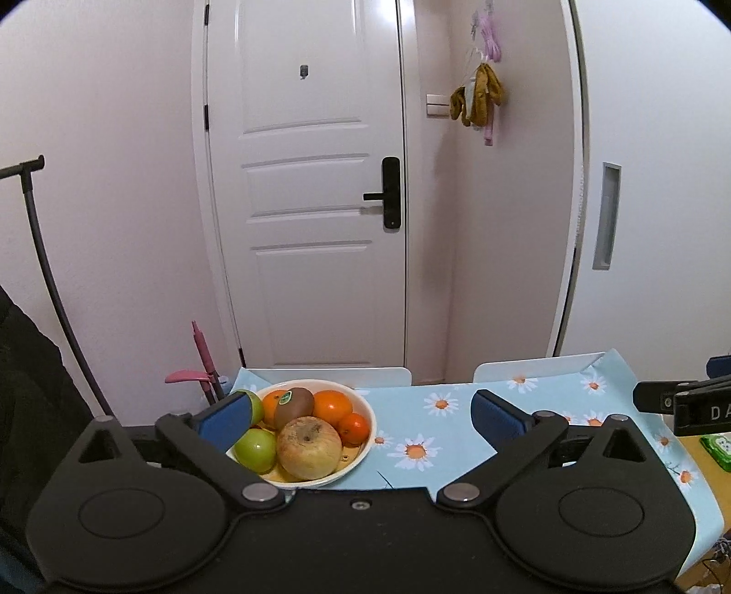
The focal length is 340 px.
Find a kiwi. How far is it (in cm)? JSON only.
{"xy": [298, 403], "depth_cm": 40.6}
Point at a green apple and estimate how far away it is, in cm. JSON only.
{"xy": [255, 450], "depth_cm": 36.1}
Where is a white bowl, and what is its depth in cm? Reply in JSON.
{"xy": [361, 407], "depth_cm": 46.0}
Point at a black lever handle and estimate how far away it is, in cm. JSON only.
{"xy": [389, 166], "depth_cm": 117.6}
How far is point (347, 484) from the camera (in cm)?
37.6
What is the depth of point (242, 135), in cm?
113.6
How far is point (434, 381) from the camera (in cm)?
161.8
